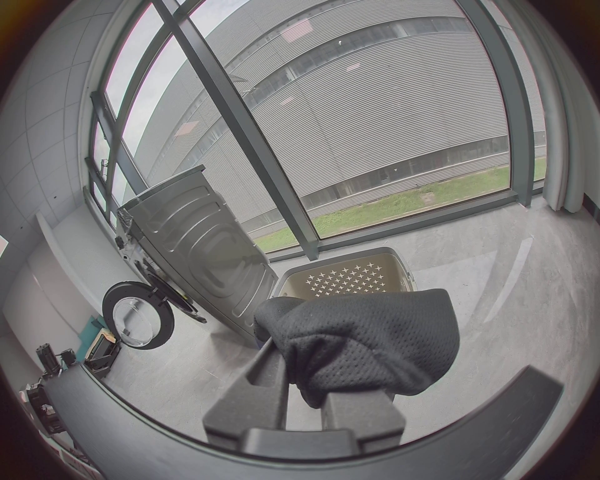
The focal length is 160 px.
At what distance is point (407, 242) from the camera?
825 mm

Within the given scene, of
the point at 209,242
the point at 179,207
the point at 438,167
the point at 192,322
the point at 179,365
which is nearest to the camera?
the point at 179,207

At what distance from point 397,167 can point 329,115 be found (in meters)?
0.454

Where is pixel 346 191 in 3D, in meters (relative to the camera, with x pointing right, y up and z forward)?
(0.275, 0.289, 0.936)

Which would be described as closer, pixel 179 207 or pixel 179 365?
pixel 179 207

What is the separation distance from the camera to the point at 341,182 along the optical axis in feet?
2.984

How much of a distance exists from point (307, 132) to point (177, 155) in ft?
3.450

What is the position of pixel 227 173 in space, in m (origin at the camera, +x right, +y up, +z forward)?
(-0.505, 0.459, 1.027)

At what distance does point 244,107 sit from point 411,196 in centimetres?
109.7

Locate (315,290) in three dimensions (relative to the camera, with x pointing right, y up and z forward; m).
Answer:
(0.058, -0.191, 0.596)

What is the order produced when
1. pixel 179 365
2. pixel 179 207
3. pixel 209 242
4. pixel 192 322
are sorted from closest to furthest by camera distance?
pixel 179 207
pixel 209 242
pixel 179 365
pixel 192 322

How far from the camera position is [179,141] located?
0.930m

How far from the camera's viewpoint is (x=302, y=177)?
0.949m

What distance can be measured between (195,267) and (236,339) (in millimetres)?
465

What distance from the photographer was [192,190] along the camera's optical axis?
0.560 m

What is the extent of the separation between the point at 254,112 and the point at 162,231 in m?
0.788

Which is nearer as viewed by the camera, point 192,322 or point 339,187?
point 339,187

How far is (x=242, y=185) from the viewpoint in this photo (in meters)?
1.061

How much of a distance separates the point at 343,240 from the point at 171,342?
1.719 meters

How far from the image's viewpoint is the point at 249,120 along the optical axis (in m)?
0.751

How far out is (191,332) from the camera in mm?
1082

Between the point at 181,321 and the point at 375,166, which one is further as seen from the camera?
the point at 181,321

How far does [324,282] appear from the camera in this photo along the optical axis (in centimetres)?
56.7
